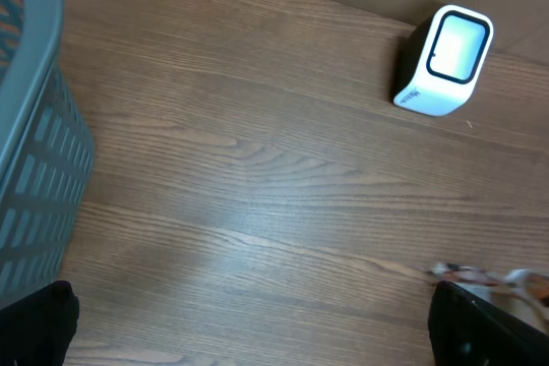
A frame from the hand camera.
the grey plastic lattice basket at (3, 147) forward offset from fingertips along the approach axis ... 0.08 metres
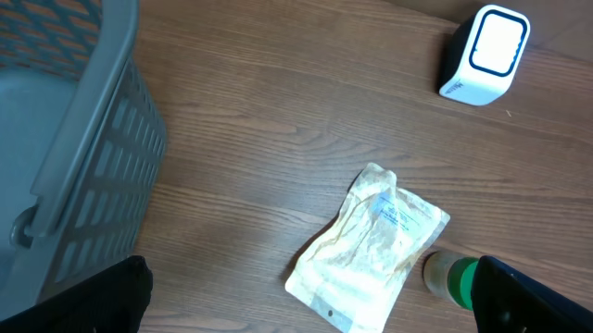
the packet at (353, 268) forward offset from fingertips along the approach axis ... 0.24 metres
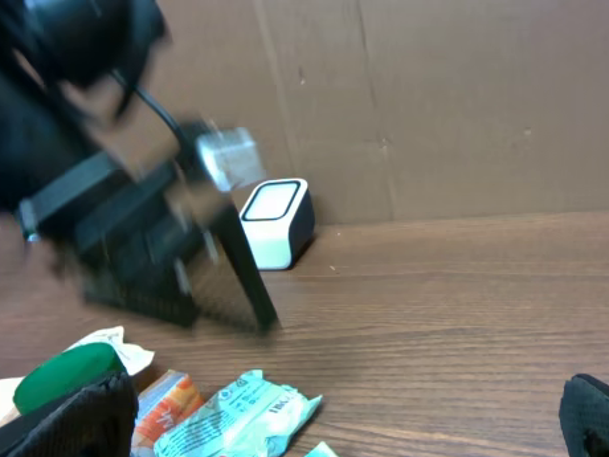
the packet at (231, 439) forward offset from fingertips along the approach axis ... 0.14 metres
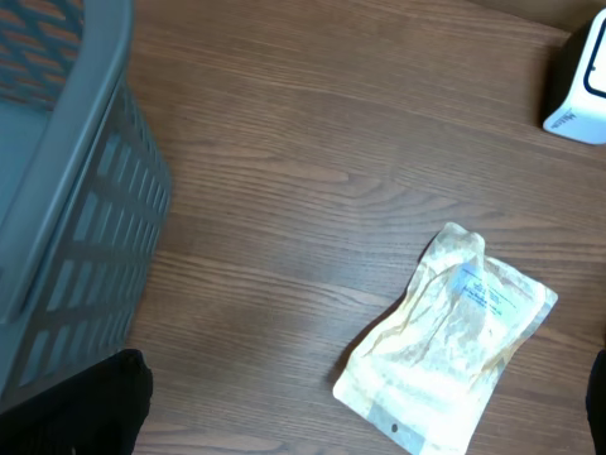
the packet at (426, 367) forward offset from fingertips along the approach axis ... 0.24 metres
